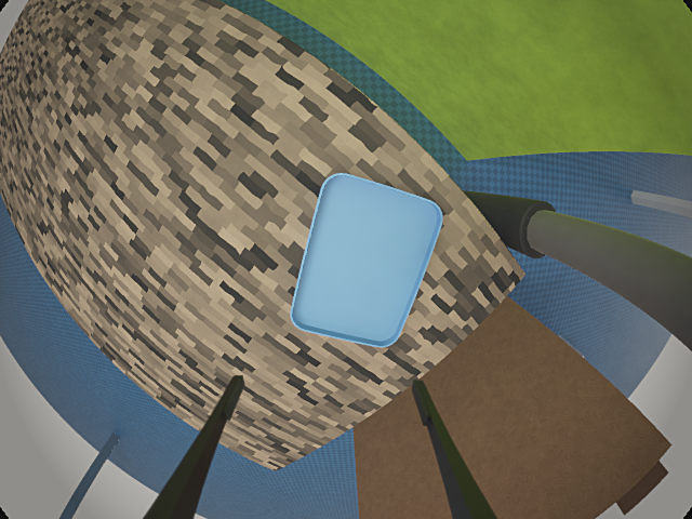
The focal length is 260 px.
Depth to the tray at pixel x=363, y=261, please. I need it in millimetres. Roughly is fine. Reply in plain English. The tray at pixel x=363, y=261 has a depth from the camera of 344 mm.
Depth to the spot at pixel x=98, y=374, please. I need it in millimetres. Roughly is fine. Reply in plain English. The spot at pixel x=98, y=374 has a depth from the camera of 1298 mm.
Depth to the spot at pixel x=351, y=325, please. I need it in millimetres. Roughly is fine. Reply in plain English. The spot at pixel x=351, y=325 has a depth from the camera of 371 mm.
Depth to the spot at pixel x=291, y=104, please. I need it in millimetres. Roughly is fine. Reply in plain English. The spot at pixel x=291, y=104 has a depth from the camera of 287 mm.
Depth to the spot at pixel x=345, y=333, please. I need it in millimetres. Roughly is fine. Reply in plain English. The spot at pixel x=345, y=333 has a depth from the camera of 375 mm.
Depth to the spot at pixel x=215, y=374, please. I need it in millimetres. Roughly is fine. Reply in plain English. The spot at pixel x=215, y=374 has a depth from the camera of 399 mm.
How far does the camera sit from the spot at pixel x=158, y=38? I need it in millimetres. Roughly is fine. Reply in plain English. In camera coordinates, the spot at pixel x=158, y=38 has a depth of 235 mm.
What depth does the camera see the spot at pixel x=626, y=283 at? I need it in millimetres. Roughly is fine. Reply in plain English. Relative to the camera, the spot at pixel x=626, y=283 sits at a depth of 141 mm.
